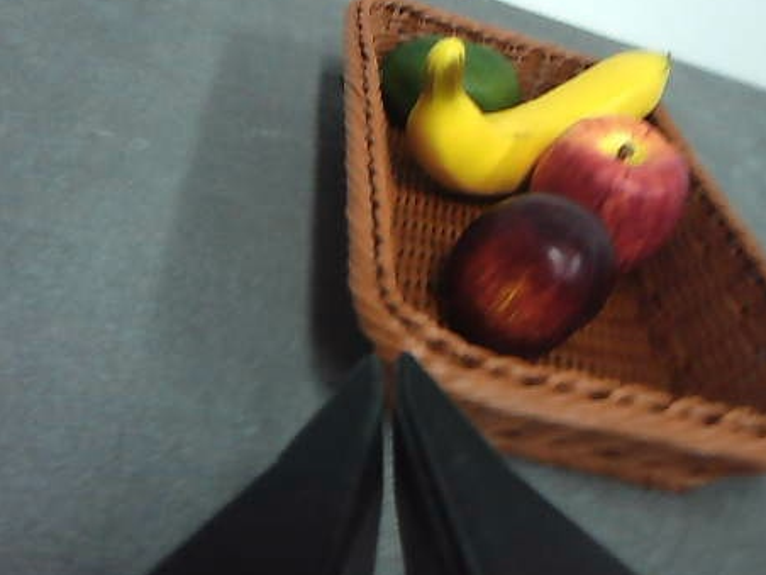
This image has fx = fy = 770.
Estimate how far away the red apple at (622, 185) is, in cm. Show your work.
Physical size: about 6.7 cm
Edge pixels: (564, 135), (674, 230)
Size in the image = sqrt((674 - 564)^2 + (230 - 135)^2) = 145 px
Distance = focal length * physical size / size in the image = 770 * 6.7 / 145 = 35.6 cm
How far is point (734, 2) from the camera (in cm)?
73.8
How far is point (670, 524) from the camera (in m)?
0.283
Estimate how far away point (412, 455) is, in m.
0.096
